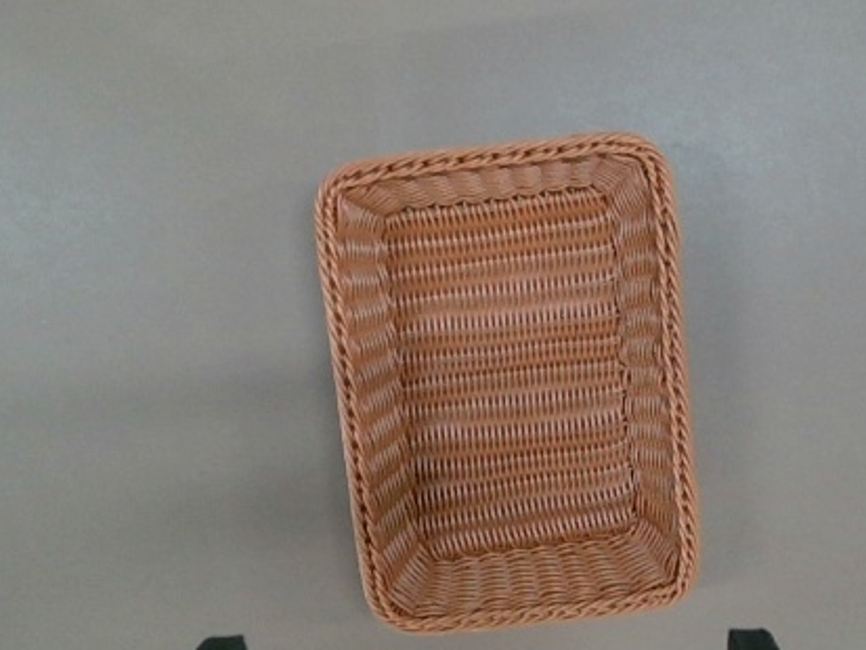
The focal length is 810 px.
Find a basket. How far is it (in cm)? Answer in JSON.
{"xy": [504, 307], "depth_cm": 61.5}
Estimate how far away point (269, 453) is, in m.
0.635
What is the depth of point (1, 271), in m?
0.617
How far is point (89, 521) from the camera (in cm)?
64.3
